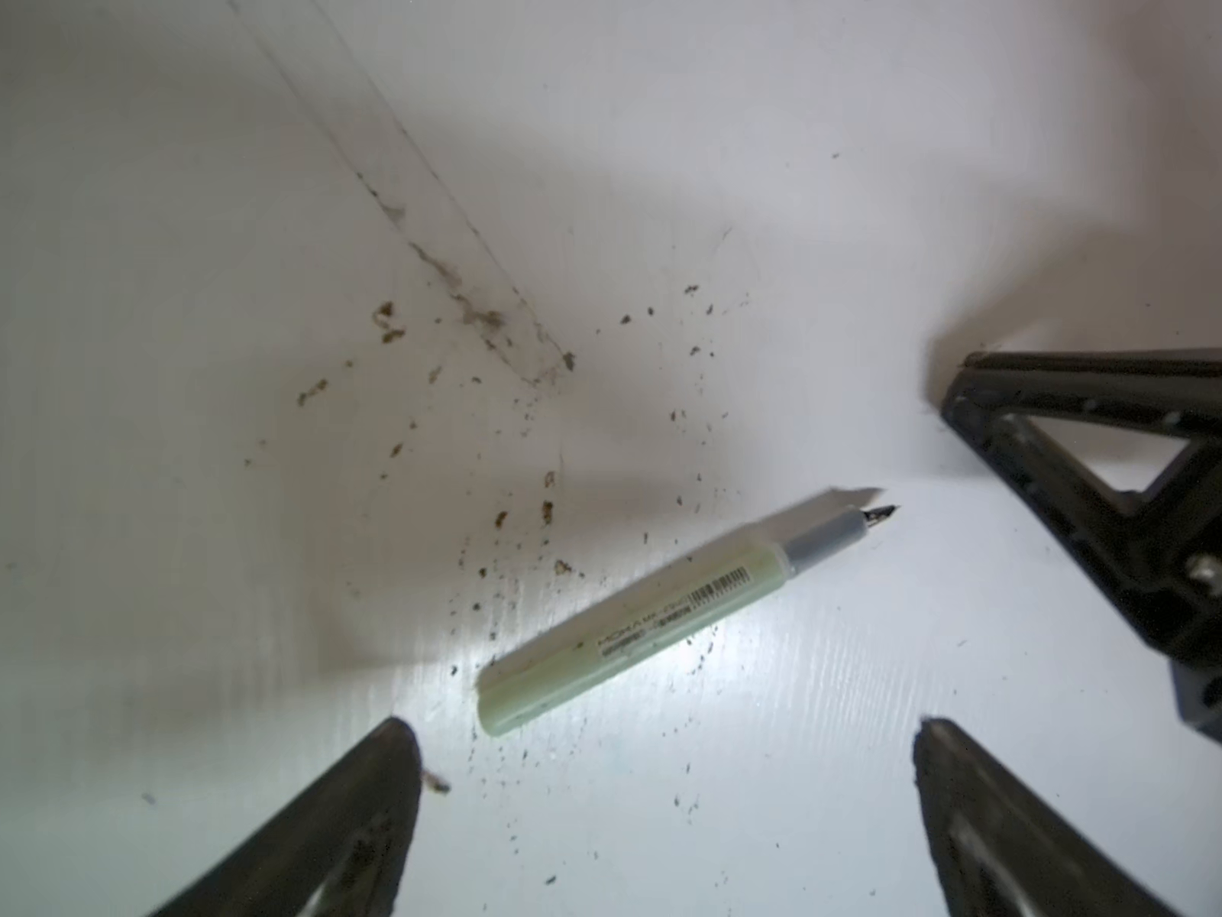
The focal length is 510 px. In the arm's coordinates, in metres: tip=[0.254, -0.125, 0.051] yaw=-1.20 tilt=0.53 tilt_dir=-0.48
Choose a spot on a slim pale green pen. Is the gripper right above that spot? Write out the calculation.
Slim pale green pen: pixel (740, 578)
Spot straight below the gripper: (610, 652)
Offset right in the image: about 0.036 m
Offset up in the image: about 0.014 m
Image right, in the arm's axes = (cos(yaw), sin(yaw)) = (cos(-1.20), sin(-1.20)) = (0.362, -0.932)
Image up, in the arm's axes = (-sin(yaw), cos(yaw)) = (0.932, 0.362)
Move = offset right * image right + offset up * image up = 0.036 * (0.362, -0.932) + 0.014 * (0.932, 0.362) = (0.026, -0.028) m
Goal = tip + move = (0.254, -0.125) + (0.026, -0.028) = (0.280, -0.153) m
Length of the move = sqrt(0.026^2 + (-0.028)^2) = 0.038 m
Lined up (within 0.02 m)? 0.038 >= 0.02, so no
